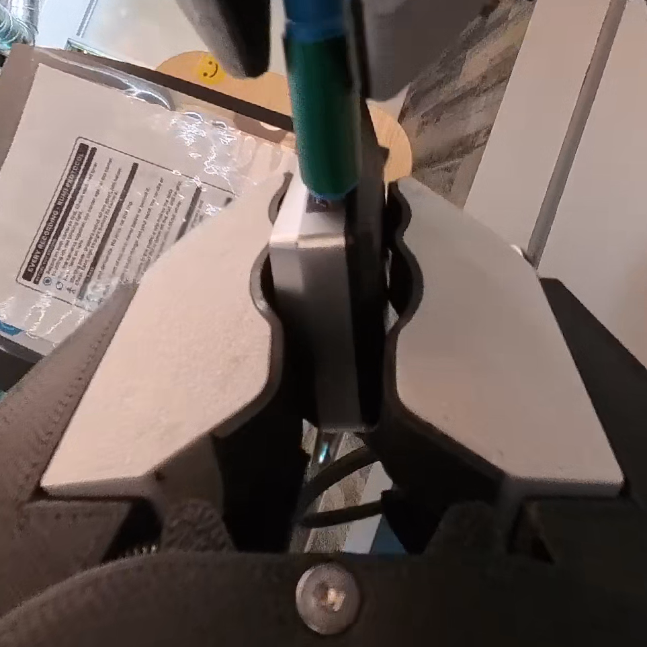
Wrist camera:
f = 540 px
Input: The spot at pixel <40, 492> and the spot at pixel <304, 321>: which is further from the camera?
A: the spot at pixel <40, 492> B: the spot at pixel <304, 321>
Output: B
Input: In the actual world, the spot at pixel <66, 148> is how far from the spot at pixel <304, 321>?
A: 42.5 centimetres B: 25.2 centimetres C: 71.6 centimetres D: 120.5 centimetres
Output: A
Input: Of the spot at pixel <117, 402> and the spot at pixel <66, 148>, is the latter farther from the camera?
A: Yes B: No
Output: A
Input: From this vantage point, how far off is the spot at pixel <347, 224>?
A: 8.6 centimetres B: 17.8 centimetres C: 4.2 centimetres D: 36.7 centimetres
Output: A
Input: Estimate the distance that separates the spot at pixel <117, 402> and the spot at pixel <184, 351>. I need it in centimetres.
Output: 1.1 centimetres
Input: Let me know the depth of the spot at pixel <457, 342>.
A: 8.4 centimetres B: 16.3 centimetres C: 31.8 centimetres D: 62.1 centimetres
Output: A
